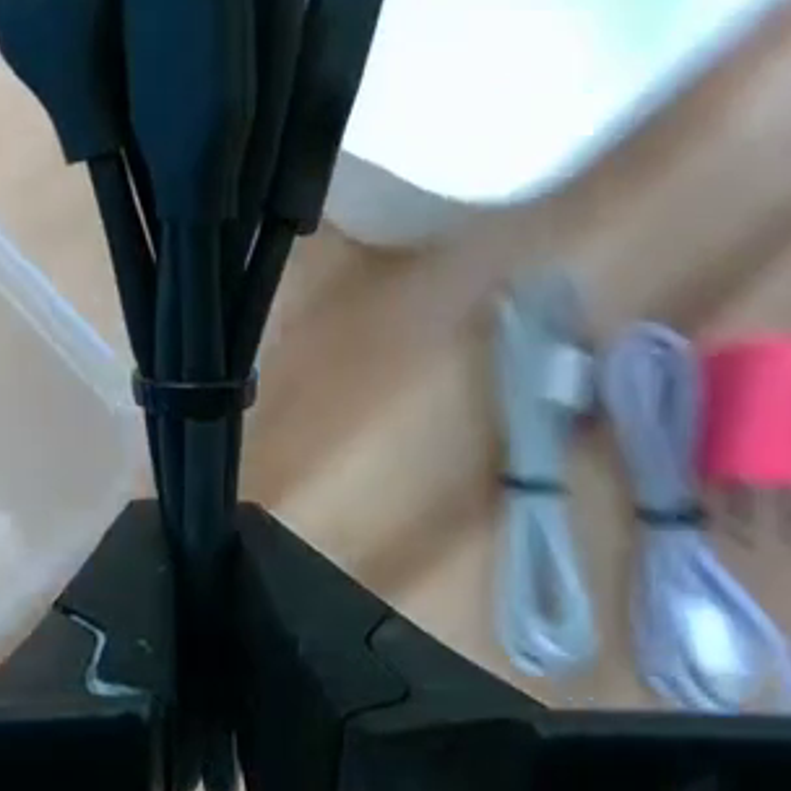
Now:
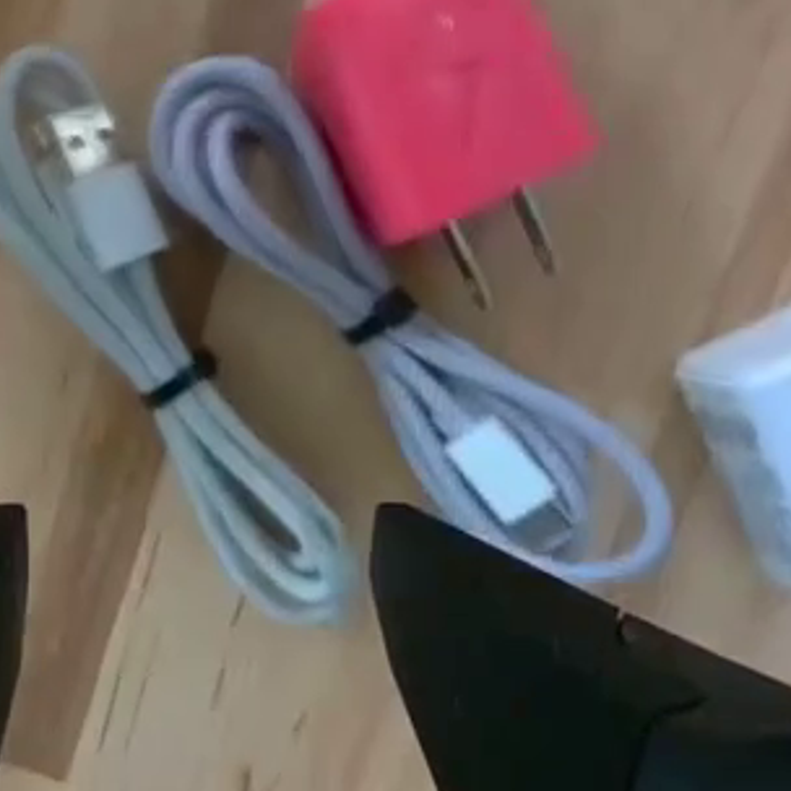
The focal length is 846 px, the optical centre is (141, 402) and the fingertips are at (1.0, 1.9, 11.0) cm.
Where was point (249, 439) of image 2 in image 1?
[568, 545]
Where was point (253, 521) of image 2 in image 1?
[540, 589]
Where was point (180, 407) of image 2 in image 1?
[536, 500]
